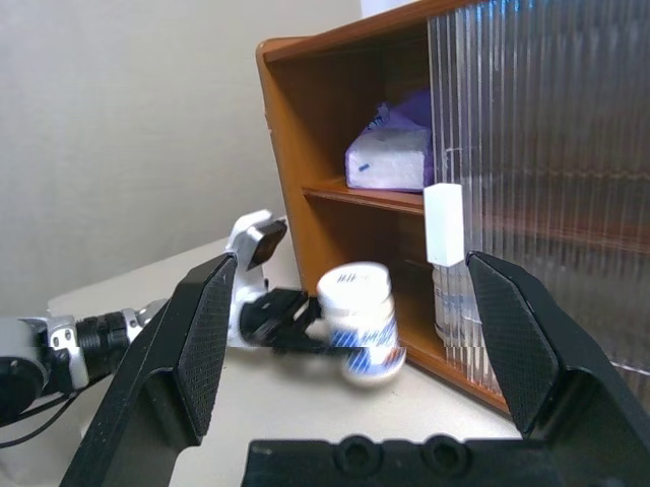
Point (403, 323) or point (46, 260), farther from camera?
Point (46, 260).
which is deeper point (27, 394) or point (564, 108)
Point (27, 394).
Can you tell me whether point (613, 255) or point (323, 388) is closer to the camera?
Point (613, 255).
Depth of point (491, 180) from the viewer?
24.3 cm.
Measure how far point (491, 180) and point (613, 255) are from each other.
7.6 cm.
